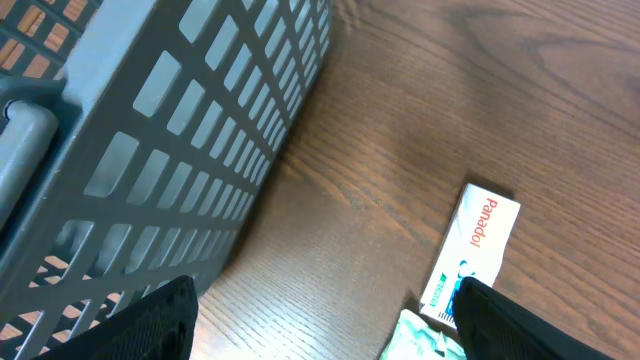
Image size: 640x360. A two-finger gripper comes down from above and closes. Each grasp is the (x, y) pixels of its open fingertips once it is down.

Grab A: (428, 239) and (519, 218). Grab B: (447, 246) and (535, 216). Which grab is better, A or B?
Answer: A

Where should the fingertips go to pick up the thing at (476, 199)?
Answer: [[428, 240], [504, 273]]

